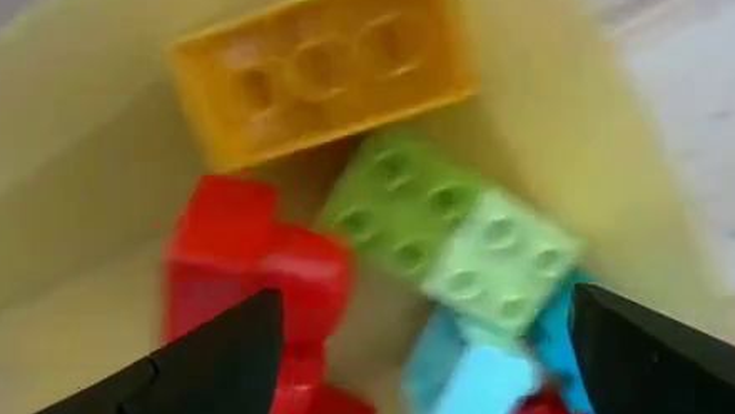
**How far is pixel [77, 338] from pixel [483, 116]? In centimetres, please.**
It's about 13.8 centimetres.

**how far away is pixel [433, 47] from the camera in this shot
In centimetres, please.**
About 11.9 centimetres.

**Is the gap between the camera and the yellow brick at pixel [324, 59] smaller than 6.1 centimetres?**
no

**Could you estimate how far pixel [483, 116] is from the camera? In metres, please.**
Depth: 0.152 metres.

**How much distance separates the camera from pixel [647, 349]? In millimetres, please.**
Around 79 millimetres.

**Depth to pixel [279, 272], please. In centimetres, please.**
About 11.9 centimetres.

